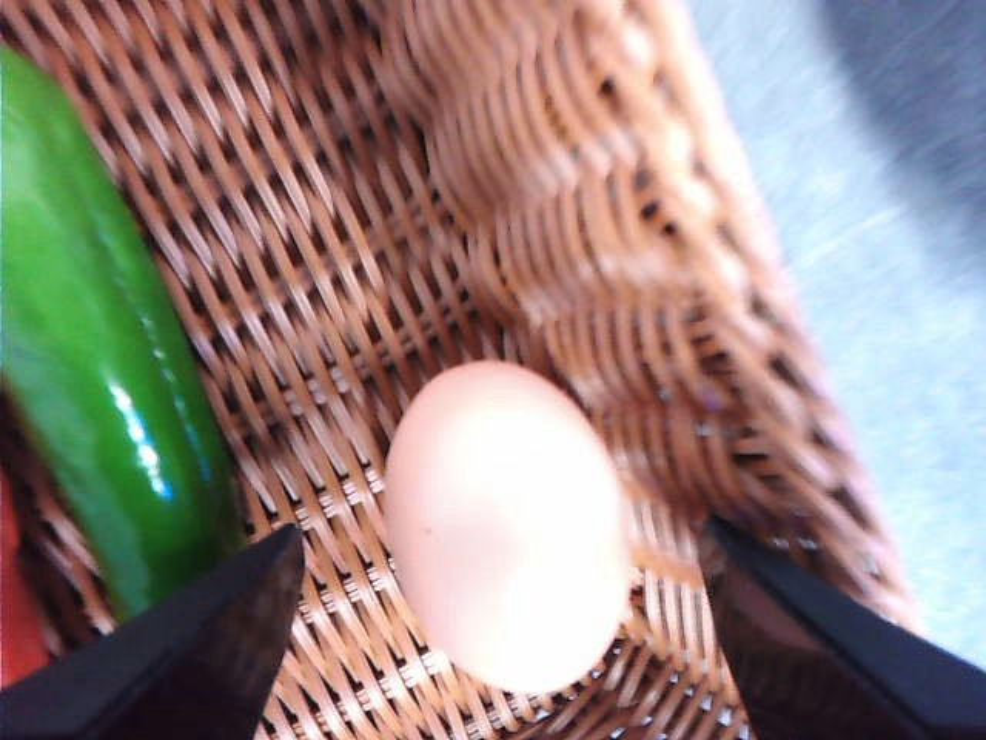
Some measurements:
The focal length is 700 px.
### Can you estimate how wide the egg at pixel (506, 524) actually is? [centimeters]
Around 5 centimeters.

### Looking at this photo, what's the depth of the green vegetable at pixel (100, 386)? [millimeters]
Around 110 millimeters.

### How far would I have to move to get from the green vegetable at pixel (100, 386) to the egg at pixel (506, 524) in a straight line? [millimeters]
Around 68 millimeters.

